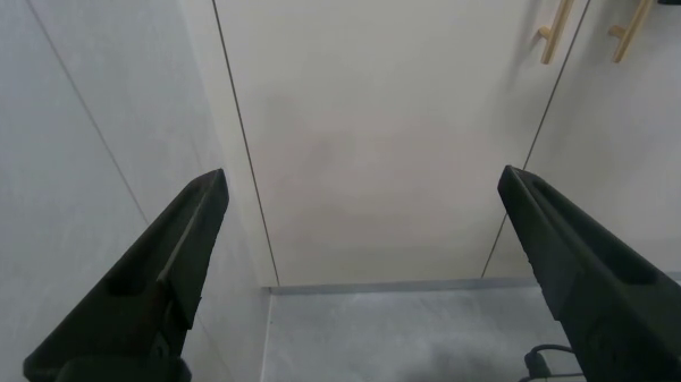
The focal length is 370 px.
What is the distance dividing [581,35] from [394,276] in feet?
1.59

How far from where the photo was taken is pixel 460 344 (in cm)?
73.2

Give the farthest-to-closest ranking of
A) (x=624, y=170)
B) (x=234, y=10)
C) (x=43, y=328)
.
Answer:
(x=624, y=170)
(x=234, y=10)
(x=43, y=328)

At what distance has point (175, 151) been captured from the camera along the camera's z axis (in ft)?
1.24

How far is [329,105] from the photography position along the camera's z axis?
47.5 centimetres

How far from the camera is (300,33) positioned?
41.5 centimetres

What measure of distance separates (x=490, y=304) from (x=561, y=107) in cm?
47.2

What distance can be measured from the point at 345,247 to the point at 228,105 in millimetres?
322

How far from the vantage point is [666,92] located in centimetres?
46.8

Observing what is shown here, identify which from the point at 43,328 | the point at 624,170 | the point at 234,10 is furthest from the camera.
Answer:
the point at 624,170

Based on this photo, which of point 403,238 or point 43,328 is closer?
point 43,328

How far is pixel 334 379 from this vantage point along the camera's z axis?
2.272ft

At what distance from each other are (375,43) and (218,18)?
0.574ft

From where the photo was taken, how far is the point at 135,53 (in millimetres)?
311

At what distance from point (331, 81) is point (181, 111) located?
0.581 ft

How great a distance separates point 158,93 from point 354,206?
337 mm

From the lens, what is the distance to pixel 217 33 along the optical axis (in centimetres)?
41.3

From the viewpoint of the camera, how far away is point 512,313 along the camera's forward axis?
778 mm

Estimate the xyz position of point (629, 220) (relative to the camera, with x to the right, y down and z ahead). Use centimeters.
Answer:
(49.6, 5.1, 63.1)

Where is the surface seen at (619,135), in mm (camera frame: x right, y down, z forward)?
(388, -77, 513)

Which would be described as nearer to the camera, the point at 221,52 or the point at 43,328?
the point at 43,328

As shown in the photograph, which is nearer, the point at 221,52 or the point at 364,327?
the point at 221,52

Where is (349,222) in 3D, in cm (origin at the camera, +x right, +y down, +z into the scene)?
(1.4, 5.4, 62.0)
